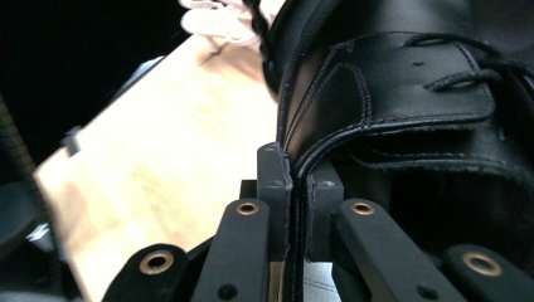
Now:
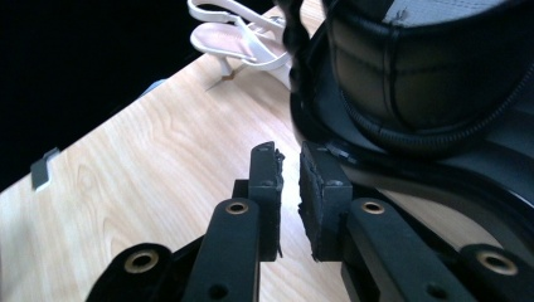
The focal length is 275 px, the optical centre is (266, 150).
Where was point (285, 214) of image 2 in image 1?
hidden
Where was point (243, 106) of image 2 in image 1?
[231, 76]
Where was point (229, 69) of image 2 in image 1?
[216, 47]
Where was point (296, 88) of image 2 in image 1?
[265, 58]
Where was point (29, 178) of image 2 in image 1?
[63, 150]
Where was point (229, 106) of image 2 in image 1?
[220, 77]
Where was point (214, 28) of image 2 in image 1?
[200, 13]
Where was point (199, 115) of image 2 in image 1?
[196, 87]
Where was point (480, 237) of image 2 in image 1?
hidden
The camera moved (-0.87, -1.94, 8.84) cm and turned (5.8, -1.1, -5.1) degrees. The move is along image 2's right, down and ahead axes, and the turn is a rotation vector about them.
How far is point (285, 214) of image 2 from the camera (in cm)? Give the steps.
In image 1: hidden, so can't triangulate
Estimated depth ≈ 25.5 cm
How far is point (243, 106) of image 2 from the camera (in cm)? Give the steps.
In image 1: (231, 76)
Lens distortion: small
With the camera's turn undone = (231, 76) rotated by (-5.8, 1.1, 5.1) degrees = (242, 103)
Disparity in y = 103 - 106 = -3 px, too small to triangulate
Estimated depth ≈ 34.2 cm
